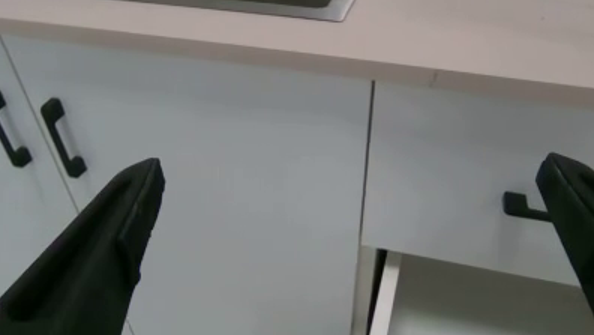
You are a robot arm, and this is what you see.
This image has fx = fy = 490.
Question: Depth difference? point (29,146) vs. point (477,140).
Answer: ~190 millimetres

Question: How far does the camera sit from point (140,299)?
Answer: ~773 millimetres

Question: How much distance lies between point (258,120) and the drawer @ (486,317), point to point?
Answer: ~443 millimetres

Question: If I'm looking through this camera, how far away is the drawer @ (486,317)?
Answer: ~675 millimetres

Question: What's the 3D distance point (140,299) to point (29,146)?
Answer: ~289 millimetres

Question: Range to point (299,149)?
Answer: ~504 millimetres

